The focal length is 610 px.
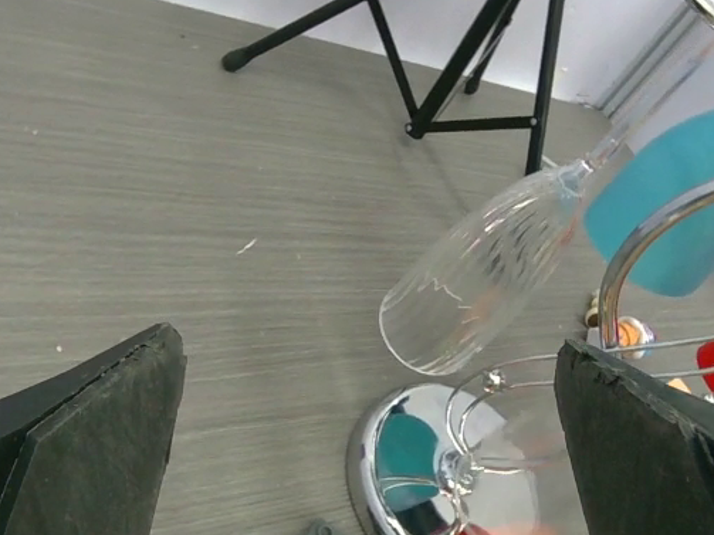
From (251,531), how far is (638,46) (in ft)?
3.04

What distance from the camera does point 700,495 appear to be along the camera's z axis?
0.08 meters

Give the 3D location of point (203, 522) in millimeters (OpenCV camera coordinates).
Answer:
(-85, 142, 343)

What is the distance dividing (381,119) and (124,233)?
1.118 ft

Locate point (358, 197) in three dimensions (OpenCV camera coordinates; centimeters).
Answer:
(0.2, -6.6, 58.2)

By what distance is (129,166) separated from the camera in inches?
19.14

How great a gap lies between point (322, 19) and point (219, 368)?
0.35 m

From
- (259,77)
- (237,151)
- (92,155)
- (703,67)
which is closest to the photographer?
(92,155)

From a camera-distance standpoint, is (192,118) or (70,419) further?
(192,118)

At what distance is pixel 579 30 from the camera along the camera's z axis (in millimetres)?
884

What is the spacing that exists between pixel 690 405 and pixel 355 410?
1.143 feet

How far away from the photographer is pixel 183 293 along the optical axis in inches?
17.05

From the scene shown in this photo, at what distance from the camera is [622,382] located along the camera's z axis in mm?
109

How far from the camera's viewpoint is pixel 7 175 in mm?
434

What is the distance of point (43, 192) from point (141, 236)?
2.81 inches

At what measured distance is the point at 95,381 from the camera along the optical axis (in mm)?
108

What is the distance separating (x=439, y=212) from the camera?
625mm

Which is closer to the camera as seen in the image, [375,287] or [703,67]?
[375,287]

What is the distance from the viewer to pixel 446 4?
782mm

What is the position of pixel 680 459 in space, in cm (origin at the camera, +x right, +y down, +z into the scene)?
(4.7, 2.8, 8.6)

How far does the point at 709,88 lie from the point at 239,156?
0.73m

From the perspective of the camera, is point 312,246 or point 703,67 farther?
point 703,67

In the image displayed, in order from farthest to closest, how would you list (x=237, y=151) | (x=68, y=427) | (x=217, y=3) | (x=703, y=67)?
(x=703, y=67) > (x=217, y=3) > (x=237, y=151) > (x=68, y=427)
